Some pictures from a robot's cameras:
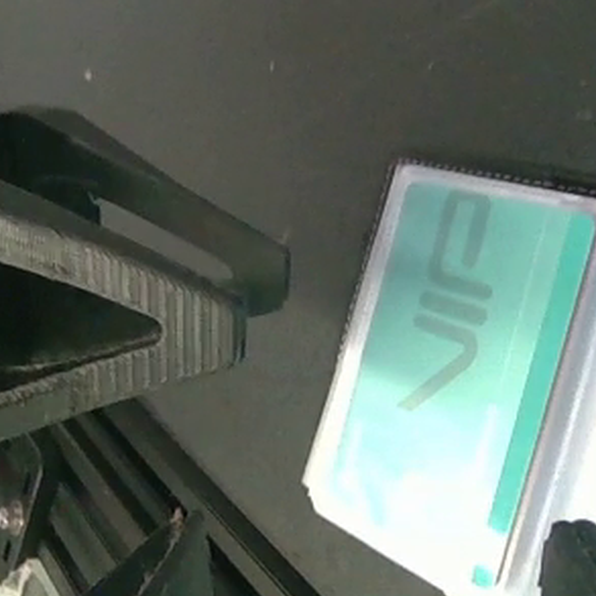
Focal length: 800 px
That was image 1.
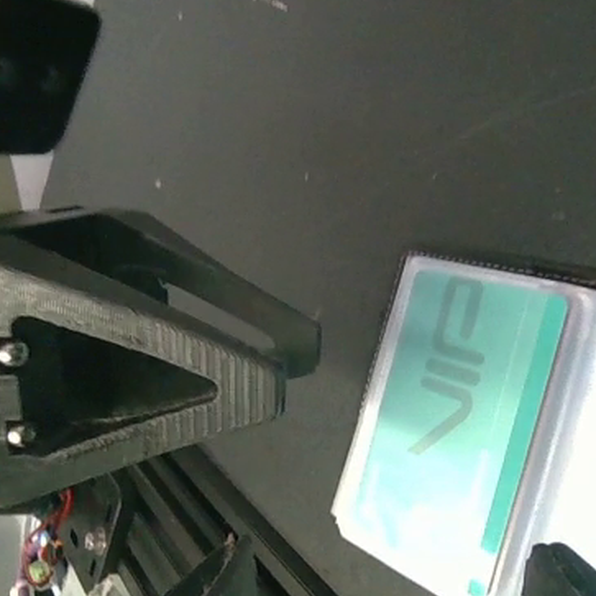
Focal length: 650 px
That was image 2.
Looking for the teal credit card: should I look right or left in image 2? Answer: right
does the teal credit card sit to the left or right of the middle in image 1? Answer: right
